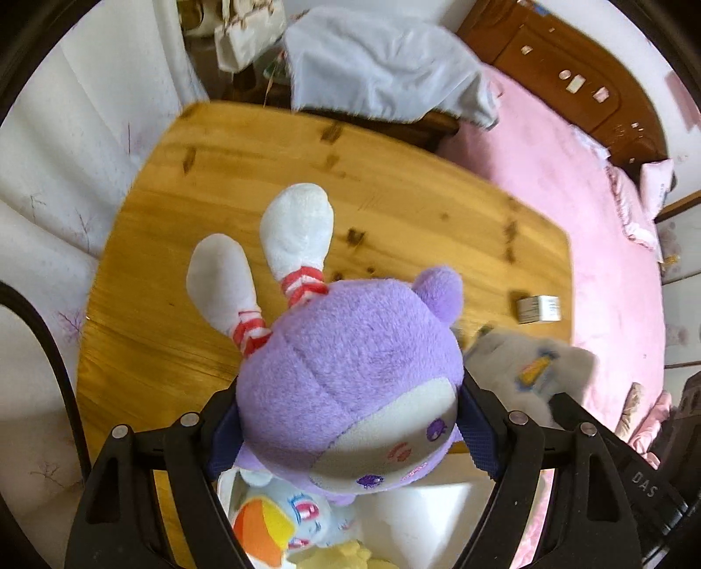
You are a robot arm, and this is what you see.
(1) Please report the distance between the lens and pixel (397, 294).
Solution: About 3.3 inches
(2) what is distance of pixel (204, 82) to the camera
Solution: About 21.5 inches
(3) From this vantage point, how far off is pixel (578, 330)?
Solution: About 19.0 inches
(4) How far is it from pixel (130, 395) over to pixel (377, 485)?
Solution: About 10.4 inches
